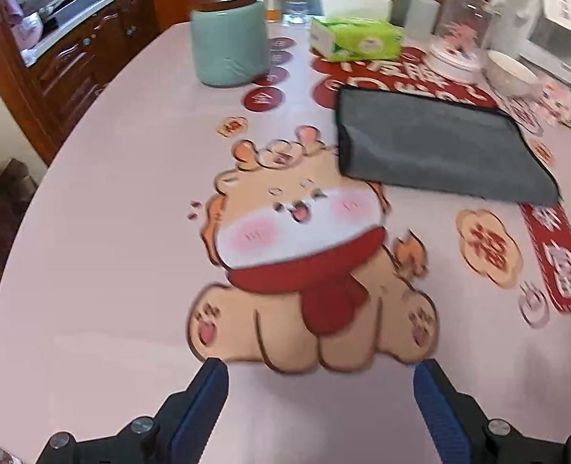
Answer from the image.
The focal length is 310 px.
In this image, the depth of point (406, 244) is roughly 276 millimeters.
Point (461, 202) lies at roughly 304 millimeters from the camera.
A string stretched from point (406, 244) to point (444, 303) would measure 65 millimeters.
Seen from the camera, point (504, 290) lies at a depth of 247 millimeters.
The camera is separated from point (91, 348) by 230 millimeters.
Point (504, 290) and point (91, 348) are 398 millimeters apart.
